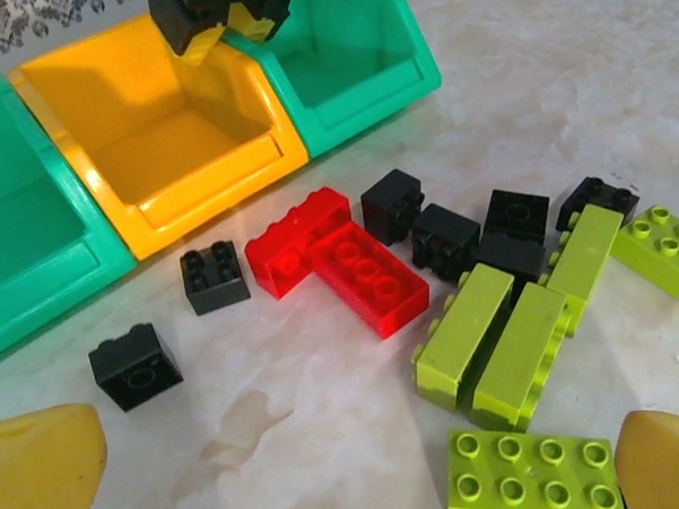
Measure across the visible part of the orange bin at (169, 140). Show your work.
True size ≈ 11.8 cm
Edges: (73, 168), (254, 60)
Apparent size = √((254 - 73)² + (168 - 60)²) = 211 px
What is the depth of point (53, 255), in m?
0.260
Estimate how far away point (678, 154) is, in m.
0.337
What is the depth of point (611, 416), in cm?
22.8
